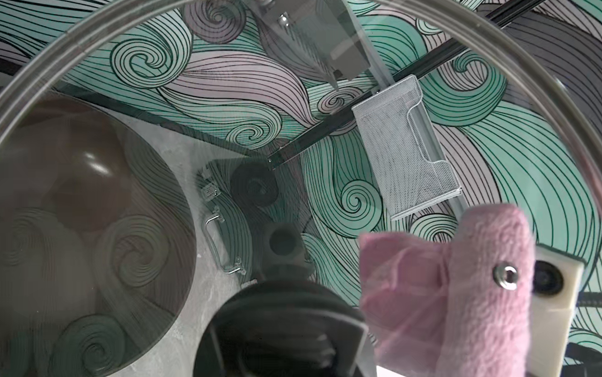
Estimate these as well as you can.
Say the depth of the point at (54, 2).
400 mm
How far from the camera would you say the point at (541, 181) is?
639 mm
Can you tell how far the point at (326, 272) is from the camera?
852 mm
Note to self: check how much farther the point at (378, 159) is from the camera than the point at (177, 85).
140 mm
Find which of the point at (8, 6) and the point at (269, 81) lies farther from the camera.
The point at (269, 81)
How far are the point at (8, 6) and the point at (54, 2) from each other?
52 mm
